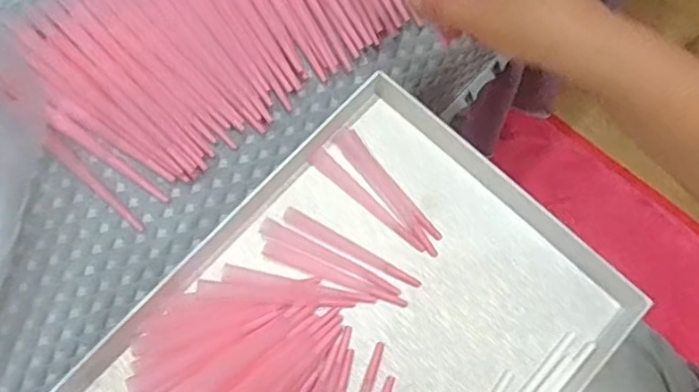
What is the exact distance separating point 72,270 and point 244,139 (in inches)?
6.40

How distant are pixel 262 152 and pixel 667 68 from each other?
0.934ft

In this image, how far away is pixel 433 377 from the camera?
40.1 cm

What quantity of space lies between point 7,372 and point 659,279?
889 mm

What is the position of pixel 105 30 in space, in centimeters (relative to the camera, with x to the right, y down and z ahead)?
(-19.2, -13.0, 46.4)

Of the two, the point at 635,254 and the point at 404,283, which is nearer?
the point at 404,283

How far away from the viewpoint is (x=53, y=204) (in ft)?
1.454

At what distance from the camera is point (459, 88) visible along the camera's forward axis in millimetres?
576

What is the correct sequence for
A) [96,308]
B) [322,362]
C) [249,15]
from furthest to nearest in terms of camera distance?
[249,15]
[96,308]
[322,362]

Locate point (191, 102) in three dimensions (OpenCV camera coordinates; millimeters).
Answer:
(-124, -74, 462)

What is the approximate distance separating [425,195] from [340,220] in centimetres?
6.6

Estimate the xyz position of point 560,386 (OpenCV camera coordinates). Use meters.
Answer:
(0.146, 0.132, 0.401)

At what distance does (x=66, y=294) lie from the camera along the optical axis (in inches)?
16.87

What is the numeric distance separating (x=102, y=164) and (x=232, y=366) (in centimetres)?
19.1

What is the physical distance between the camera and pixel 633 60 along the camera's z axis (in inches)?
13.13

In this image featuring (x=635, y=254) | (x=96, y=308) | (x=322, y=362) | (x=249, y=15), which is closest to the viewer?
(x=322, y=362)

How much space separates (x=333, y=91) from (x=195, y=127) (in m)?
0.116

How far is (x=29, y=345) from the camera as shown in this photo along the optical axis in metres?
0.418

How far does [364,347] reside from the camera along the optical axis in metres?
0.405

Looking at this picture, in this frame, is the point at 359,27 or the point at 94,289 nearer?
the point at 94,289

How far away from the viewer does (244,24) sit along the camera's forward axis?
479 millimetres

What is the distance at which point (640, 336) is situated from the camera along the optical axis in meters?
0.431

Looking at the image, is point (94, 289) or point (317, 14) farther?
point (317, 14)
